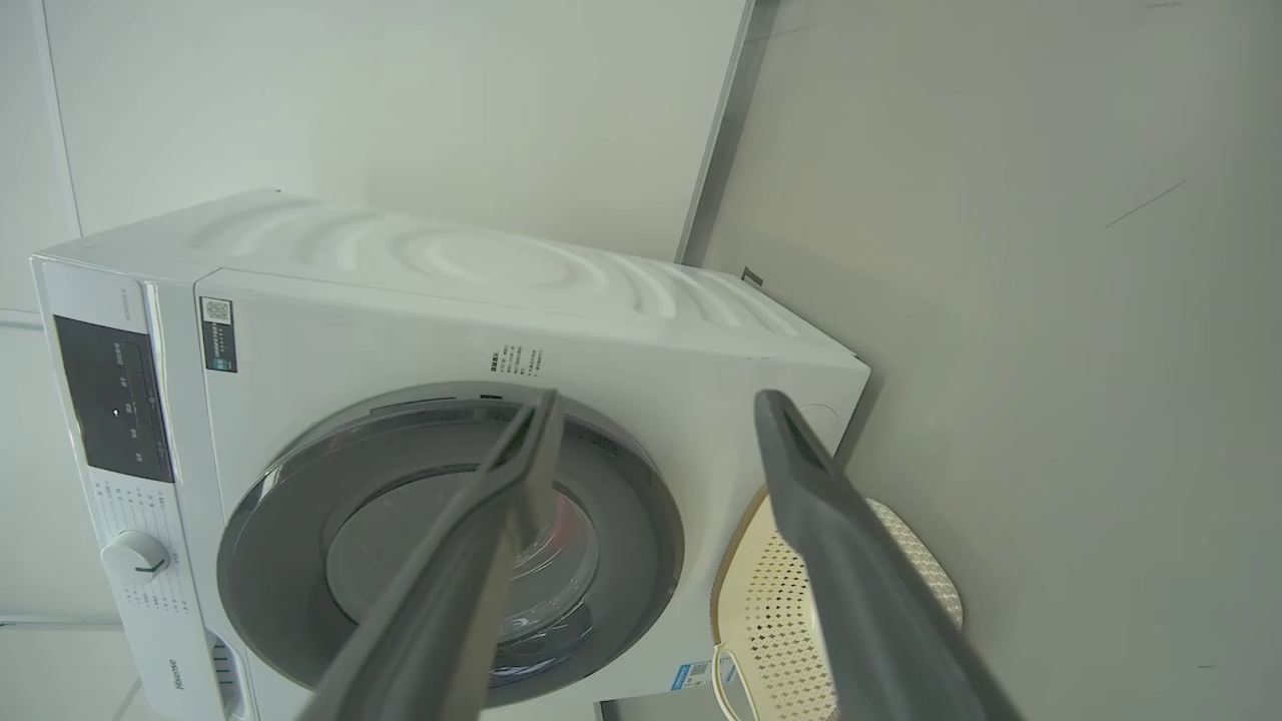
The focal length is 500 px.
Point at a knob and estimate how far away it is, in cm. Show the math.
Pixel: (135, 557)
Edge pixels: (114, 538), (153, 577)
Size in pixels = √((153 − 114)² + (577 − 538)²) = 55 px
Actual size ≈ 5.1 cm
Distance = focal length × actual size ÷ size in pixels = 500 × 5.1 ÷ 55 = 46.4 cm
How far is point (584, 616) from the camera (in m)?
0.593
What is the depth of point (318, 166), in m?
0.837
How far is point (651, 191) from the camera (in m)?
0.998
